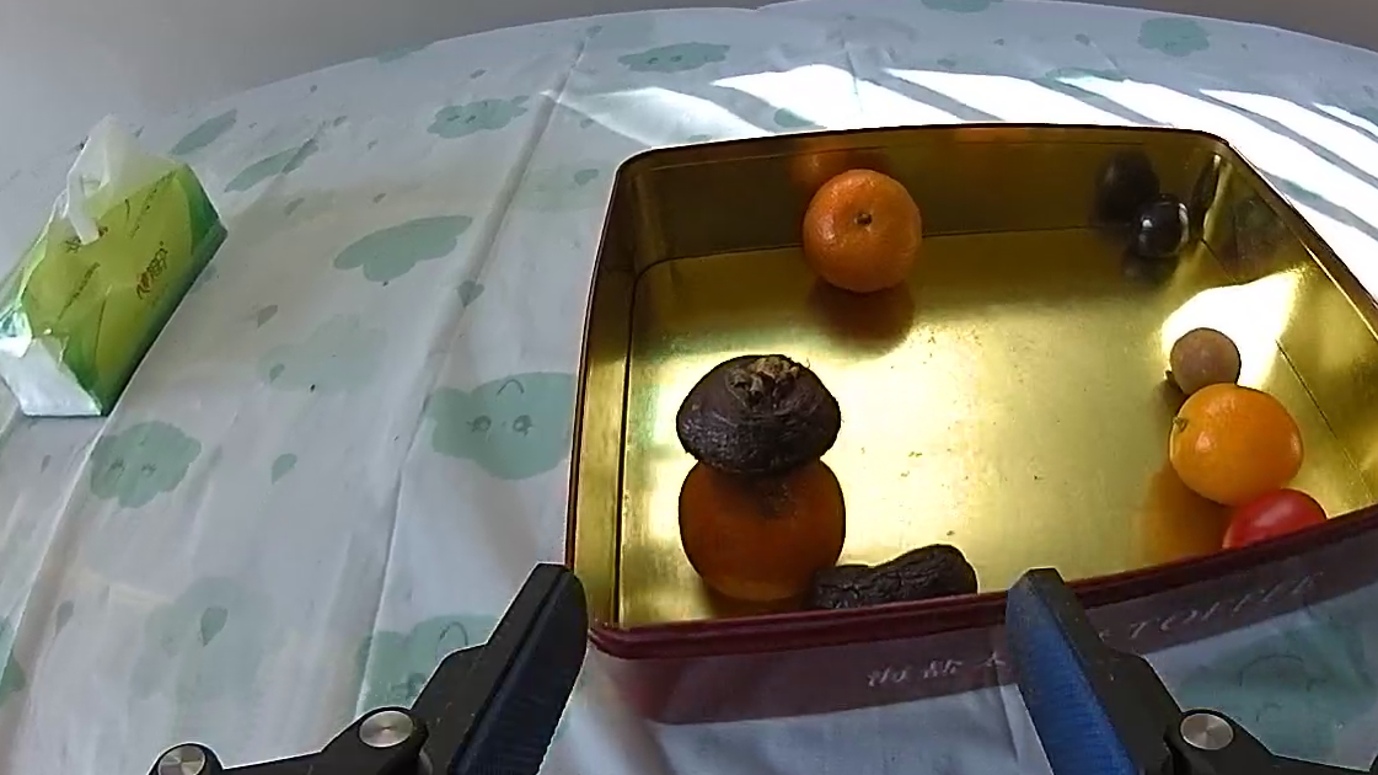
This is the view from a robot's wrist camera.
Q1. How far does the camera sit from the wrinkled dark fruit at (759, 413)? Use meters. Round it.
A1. Roughly 0.16 meters.

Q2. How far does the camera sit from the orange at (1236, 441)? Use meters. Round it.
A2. Roughly 0.18 meters.

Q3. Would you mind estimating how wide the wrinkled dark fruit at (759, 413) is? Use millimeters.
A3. The wrinkled dark fruit at (759, 413): about 37 millimeters.

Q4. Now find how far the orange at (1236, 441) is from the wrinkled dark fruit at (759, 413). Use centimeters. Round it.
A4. Just about 13 centimeters.

